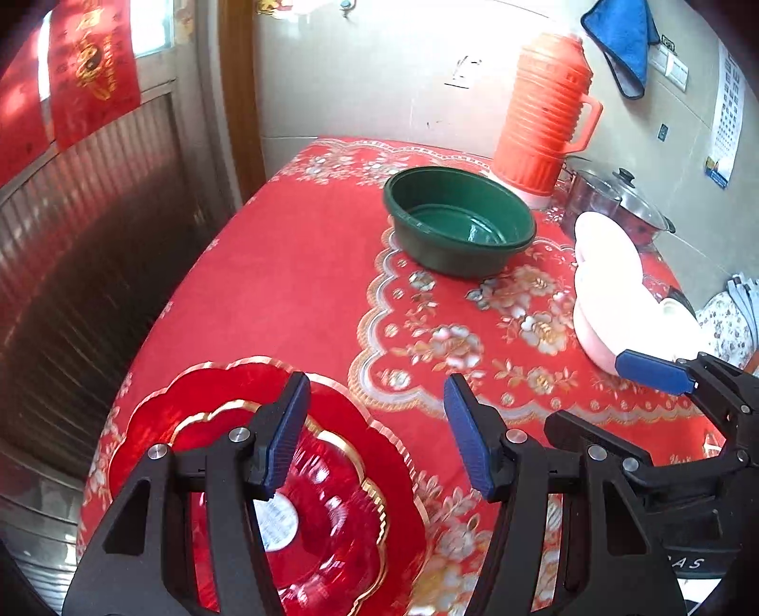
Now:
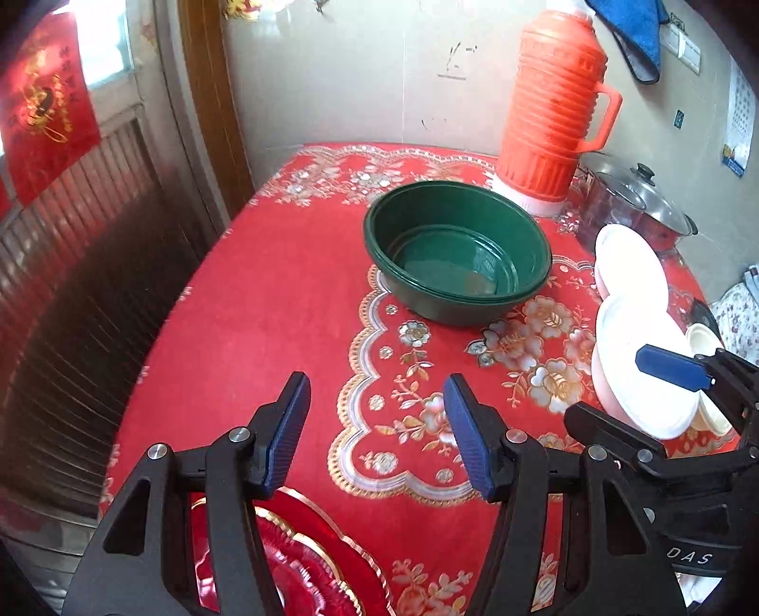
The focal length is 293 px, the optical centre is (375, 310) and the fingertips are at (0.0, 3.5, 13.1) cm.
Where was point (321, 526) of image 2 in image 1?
[350, 412]
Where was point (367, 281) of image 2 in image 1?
[380, 241]
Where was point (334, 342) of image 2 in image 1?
[353, 283]
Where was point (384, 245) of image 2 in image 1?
[402, 208]
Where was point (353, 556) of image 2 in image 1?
[380, 441]
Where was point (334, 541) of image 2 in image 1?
[361, 428]
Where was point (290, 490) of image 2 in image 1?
[319, 377]
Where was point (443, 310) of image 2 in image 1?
[447, 262]
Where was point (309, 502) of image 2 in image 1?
[338, 387]
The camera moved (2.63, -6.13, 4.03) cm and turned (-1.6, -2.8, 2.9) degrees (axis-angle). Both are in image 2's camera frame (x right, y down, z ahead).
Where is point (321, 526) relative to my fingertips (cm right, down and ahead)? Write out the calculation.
Same point in image 1: (350, 412)
Lens distortion: too large to triangulate
Depth by eye ≈ 12.5 cm
Right of the camera ≈ -2.9 cm
Down from the camera ≈ 11.7 cm
Offset = (right, down, depth) - fingertips = (-2.9, 11.7, 12.5) - (0.0, 3.5, 13.1) = (-2.9, 8.2, -0.6) cm
If I closed now, would that point be between the fingertips? no
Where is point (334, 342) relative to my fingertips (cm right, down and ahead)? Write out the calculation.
Same point in image 1: (353, 283)
Lens distortion: small
With the camera's turn undone = (353, 283) rotated by (1.6, 2.8, -2.9) degrees = (366, 276)
Disparity in y = 276 - 342 = -66 px
Pixels from centre = 276 - 310 = -34 px
Depth = (focal length · move down - pixels from centre · move ahead) / disparity = (293 · (-6.13) - (-34) · 4.03) / (-66) = (-1796.09 - (-137.02)) / (-66) = -1659.07 / (-66) = 25.1 cm
Right of the camera = (x - centre x) · depth / focal length = (334 - 375) · 25.1 / 293 = -3.5 cm
Down from the camera = (y - centre y) · depth / focal length = (342 - 310) · 25.1 / 293 = 2.7 cm
Offset = (right, down, depth) - fingertips = (-3.5, 2.7, 25.1) - (0.0, 3.5, 13.1) = (-3.5, -0.8, 12.0) cm
If I closed now, would that point be between the fingertips? no
